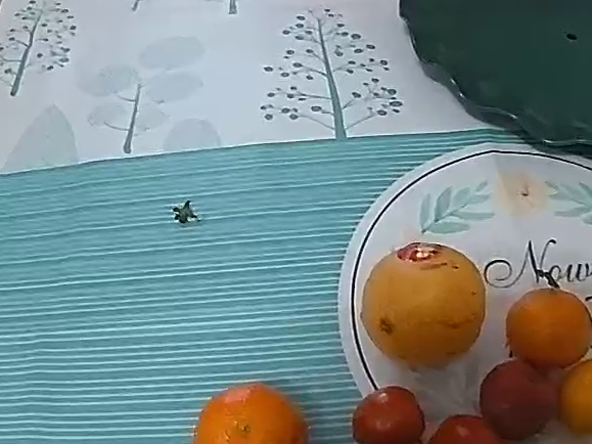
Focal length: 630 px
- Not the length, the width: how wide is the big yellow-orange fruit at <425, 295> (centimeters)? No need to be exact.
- ~5 cm.
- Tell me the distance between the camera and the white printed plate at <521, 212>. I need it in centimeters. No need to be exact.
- ~34 cm.
